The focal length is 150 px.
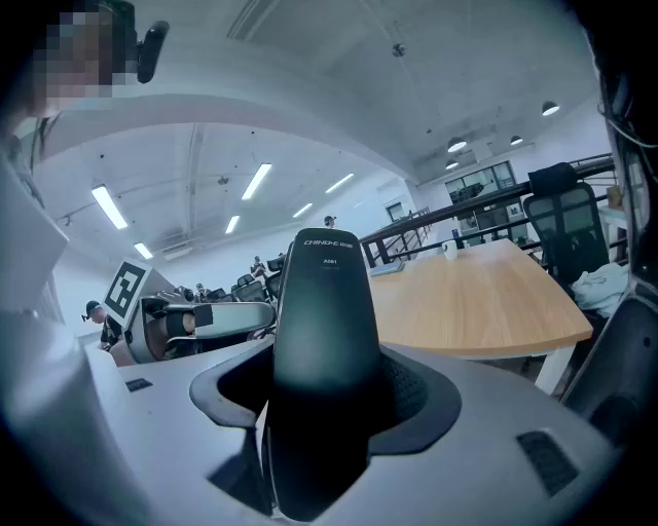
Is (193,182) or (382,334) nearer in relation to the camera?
(382,334)

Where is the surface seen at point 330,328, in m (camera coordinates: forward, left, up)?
(0.087, -0.001, -0.038)

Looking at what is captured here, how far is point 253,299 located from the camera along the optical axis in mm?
2576

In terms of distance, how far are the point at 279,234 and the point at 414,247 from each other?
4514 millimetres

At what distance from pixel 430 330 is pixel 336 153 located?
4.722 meters

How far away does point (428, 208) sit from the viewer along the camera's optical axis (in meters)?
5.297

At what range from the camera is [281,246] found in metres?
5.560

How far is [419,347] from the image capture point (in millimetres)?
328

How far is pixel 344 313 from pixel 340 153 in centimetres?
485.0

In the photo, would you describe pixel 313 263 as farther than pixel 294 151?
No

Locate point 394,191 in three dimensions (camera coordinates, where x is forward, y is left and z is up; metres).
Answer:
(4.844, -2.289, 2.467)

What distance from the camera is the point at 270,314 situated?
147 mm

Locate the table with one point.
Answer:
(483, 299)

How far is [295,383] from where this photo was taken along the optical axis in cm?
7.1

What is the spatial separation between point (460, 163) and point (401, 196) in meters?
2.813

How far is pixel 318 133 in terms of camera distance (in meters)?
1.312

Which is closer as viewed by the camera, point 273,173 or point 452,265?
point 452,265

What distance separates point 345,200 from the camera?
5470 mm
